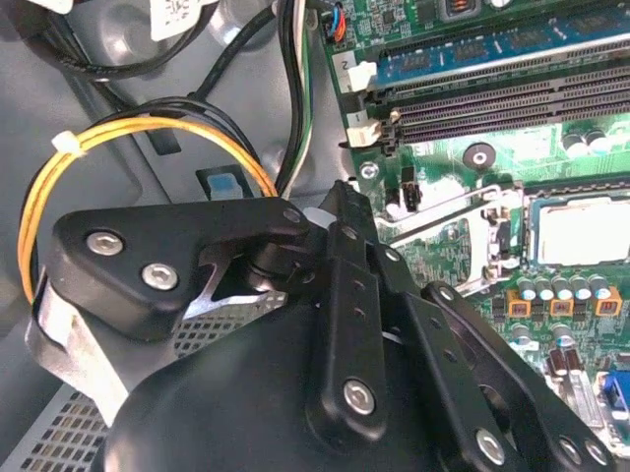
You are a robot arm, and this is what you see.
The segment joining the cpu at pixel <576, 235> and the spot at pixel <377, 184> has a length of 82 mm.
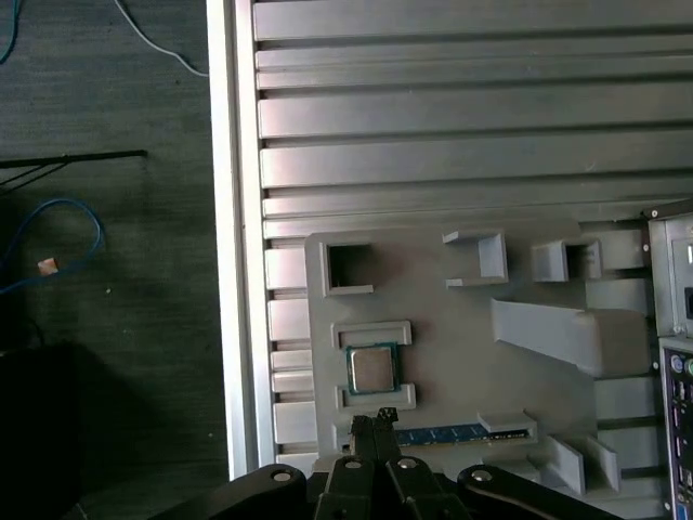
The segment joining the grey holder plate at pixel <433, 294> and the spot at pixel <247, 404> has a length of 169 mm.
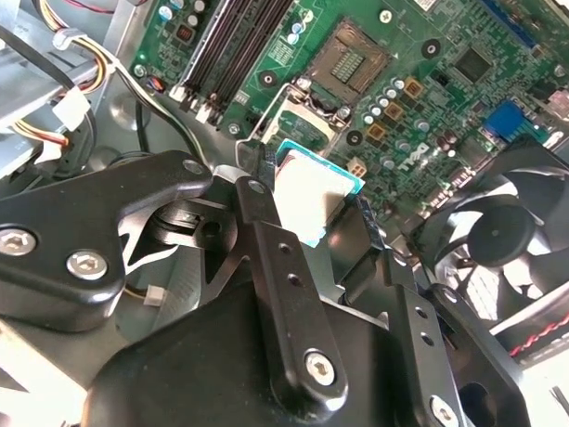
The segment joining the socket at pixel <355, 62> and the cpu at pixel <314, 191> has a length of 129 mm.
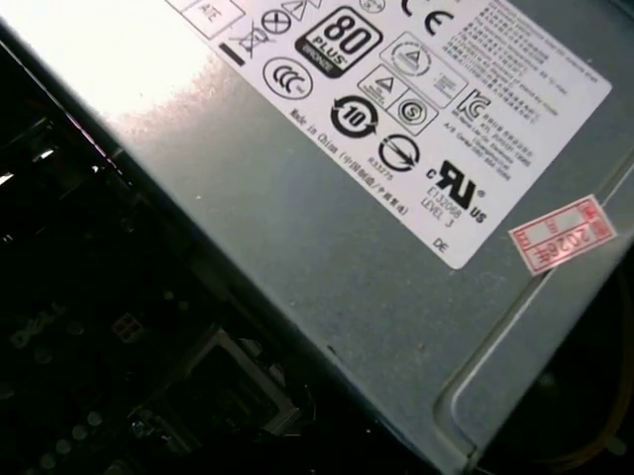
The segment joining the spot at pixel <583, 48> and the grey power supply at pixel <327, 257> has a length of 56 mm.
